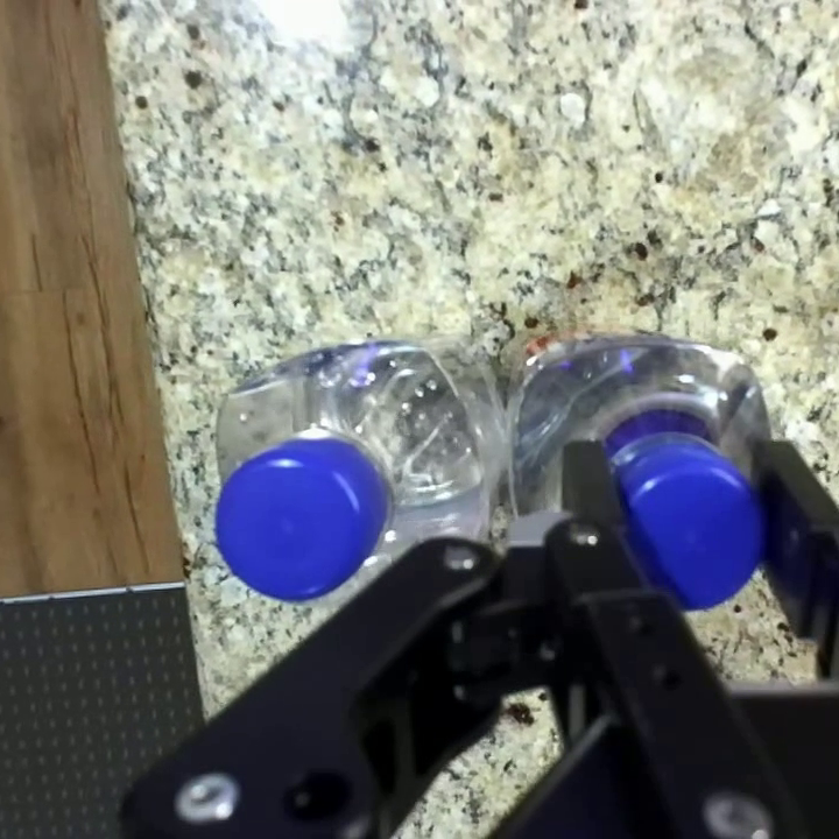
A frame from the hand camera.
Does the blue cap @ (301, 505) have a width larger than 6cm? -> no
